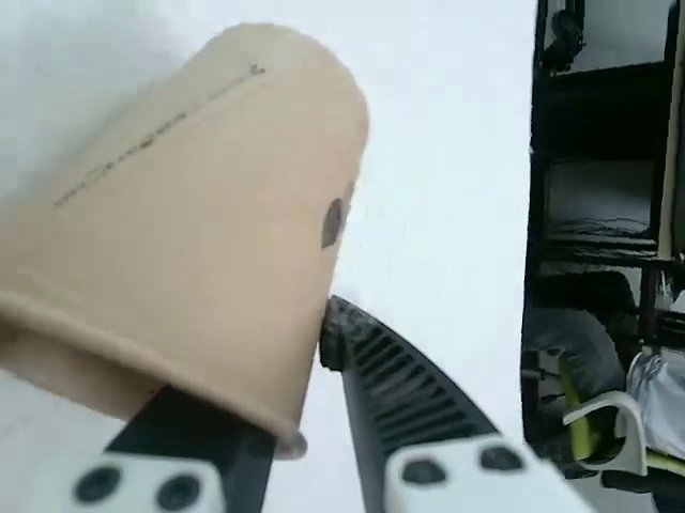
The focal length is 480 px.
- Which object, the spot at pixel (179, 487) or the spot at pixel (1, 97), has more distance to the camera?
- the spot at pixel (1, 97)
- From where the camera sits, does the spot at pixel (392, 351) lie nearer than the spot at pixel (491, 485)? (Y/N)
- N
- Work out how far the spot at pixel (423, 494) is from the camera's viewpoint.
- roughly 7.5 centimeters
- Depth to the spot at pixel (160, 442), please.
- roughly 8.4 centimeters
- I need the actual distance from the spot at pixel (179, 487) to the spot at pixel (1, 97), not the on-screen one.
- roughly 10.4 centimeters
